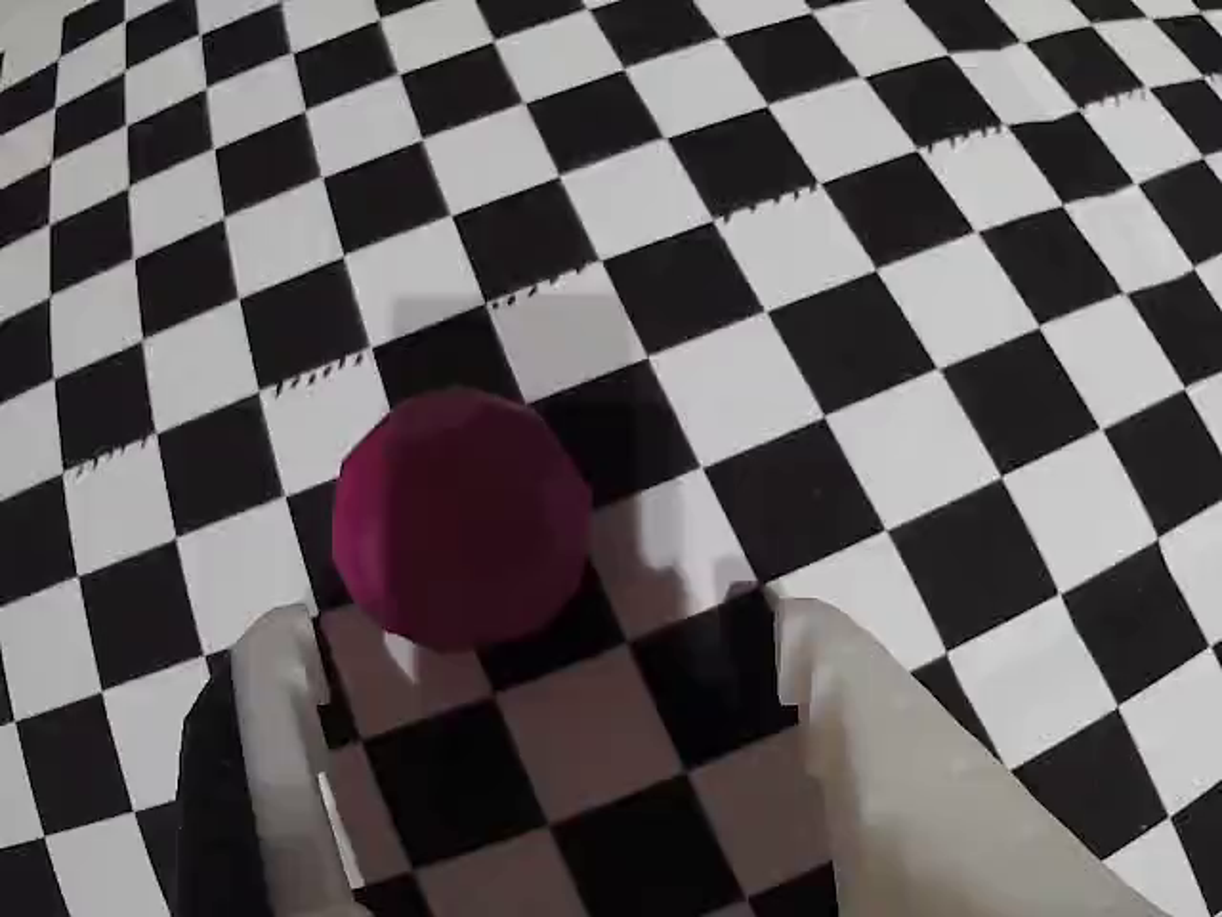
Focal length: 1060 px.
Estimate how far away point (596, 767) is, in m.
0.136
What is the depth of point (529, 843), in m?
0.131
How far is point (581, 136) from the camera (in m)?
0.180
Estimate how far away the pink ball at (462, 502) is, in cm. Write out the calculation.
Real size ≈ 3.2 cm
Opposite edges: (450, 651), (472, 392)
Size in the image = √((472 − 450)² + (651 − 392)²) = 260 px
Distance from the camera = focal length × real size / size in the image = 1060 × 3.2 / 260 = 13.0 cm
